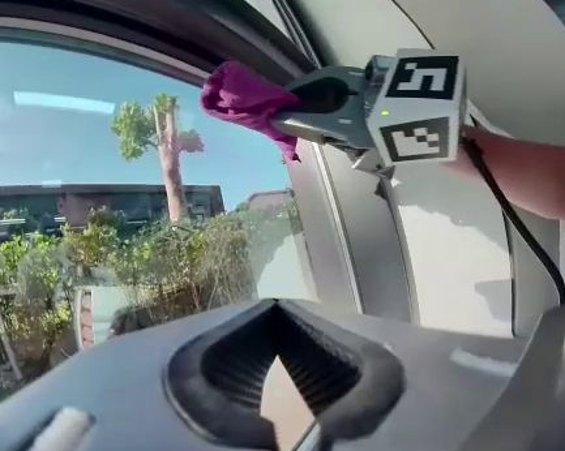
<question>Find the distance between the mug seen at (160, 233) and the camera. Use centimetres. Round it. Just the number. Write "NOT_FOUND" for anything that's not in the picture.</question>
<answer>NOT_FOUND</answer>
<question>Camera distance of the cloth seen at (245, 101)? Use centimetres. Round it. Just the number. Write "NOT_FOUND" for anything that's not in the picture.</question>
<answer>17</answer>
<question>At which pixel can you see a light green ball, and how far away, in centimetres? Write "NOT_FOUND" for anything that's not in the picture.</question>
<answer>NOT_FOUND</answer>
